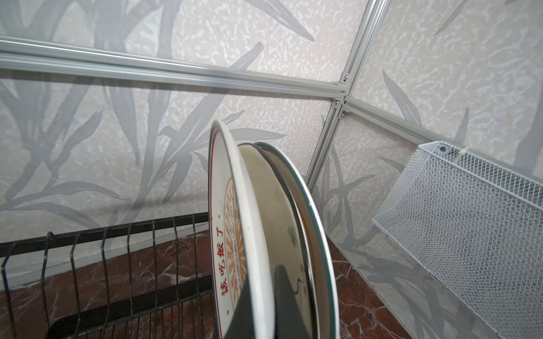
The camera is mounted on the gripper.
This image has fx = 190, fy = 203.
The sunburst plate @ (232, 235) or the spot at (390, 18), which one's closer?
the sunburst plate @ (232, 235)
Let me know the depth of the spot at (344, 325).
~42.1 cm
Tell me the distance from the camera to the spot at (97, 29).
~26.9 cm
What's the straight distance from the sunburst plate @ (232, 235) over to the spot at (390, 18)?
~56.9 cm
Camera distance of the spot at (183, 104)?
~37.7 cm
